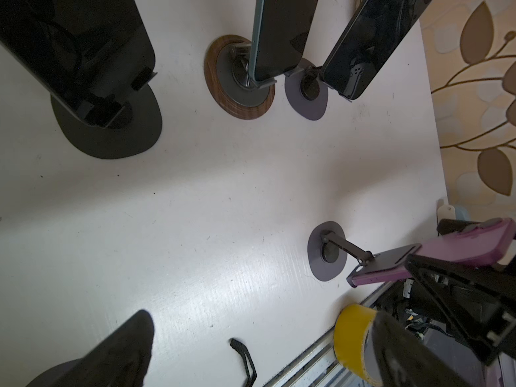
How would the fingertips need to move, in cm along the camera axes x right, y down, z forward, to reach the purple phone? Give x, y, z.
(17.9, -1.3, 9.0)
